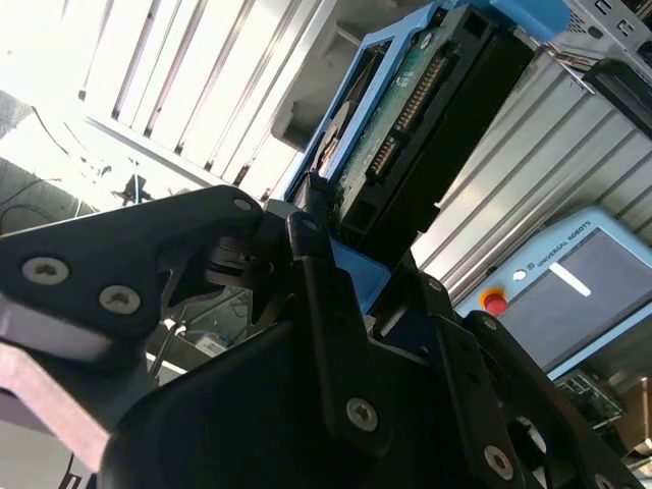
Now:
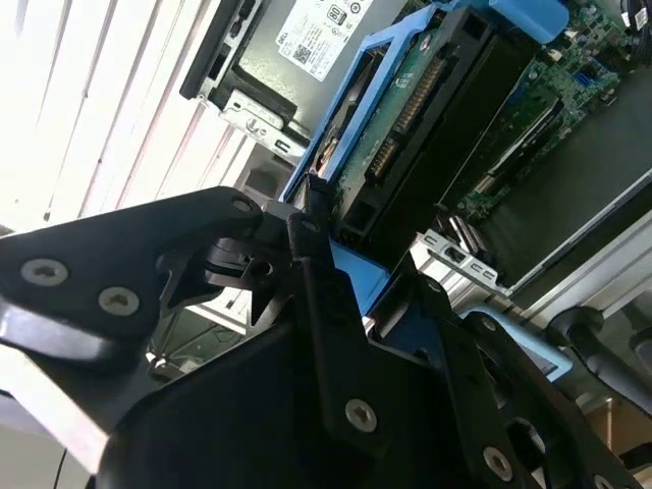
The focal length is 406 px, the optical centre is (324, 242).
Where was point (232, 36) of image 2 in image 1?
out of view
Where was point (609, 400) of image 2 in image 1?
[644, 380]
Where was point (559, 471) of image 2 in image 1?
on the gripper
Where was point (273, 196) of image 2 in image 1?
hidden
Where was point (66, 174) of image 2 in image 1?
[110, 34]
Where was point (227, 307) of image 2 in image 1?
hidden
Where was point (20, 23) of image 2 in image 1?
out of view
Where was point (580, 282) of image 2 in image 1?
out of view
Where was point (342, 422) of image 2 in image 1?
on the gripper
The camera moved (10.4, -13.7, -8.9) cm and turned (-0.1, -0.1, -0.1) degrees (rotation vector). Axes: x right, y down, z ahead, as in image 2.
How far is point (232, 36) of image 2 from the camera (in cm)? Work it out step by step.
In image 1: out of view, so can't triangulate
Depth by eye ≈ 27.2 cm
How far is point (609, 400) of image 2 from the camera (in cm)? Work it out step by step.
In image 1: (644, 380)
Lens distortion: small
Without the rotation = (644, 380) rotated by (0.1, 0.1, 0.1) degrees = (645, 380)
Parallax in x = 645 - 609 = 36 px
Pixels from centre = 645 - 324 = 321 px
Depth = (focal length × move right - pixels from centre × move ahead) / parallax = (406 × 10.4 - 321 × (-8.9)) / 36 = (4222.4 - (-2856.9)) / 36 = 7079.3 / 36 = 196.6 cm
